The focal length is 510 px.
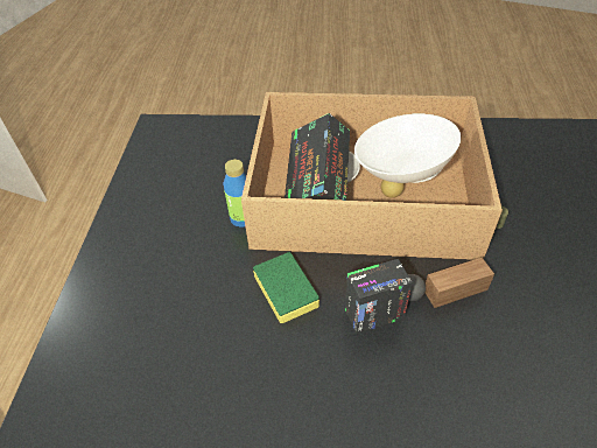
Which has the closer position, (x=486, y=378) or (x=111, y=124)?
(x=486, y=378)

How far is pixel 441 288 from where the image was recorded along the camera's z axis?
77.3cm

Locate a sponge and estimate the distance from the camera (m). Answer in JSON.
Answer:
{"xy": [286, 287], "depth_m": 0.805}

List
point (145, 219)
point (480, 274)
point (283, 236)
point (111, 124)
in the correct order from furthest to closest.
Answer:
point (111, 124), point (145, 219), point (283, 236), point (480, 274)

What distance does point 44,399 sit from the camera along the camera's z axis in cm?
72.1

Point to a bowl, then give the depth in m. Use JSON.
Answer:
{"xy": [407, 147], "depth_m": 0.932}

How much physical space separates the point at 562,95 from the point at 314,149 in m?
2.119

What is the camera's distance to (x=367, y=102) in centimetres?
99.6

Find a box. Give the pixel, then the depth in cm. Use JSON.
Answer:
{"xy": [318, 161], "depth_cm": 86.5}

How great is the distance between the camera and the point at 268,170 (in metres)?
1.030

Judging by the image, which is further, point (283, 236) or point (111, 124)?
point (111, 124)

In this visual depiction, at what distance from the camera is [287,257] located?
84.7 cm

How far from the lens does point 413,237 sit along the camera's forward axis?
0.837 m

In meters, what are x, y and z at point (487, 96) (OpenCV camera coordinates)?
(0.930, -0.626, 2.529)

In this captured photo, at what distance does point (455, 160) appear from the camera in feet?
3.385

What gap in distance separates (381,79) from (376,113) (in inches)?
68.84

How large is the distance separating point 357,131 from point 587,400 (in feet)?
2.042

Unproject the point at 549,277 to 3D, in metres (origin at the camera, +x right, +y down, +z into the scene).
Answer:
(0.411, 0.087, 0.834)

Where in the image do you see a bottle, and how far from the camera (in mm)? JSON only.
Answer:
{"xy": [234, 190], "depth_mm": 868}

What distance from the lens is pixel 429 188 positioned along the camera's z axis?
0.980m

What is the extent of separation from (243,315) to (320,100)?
0.451 m
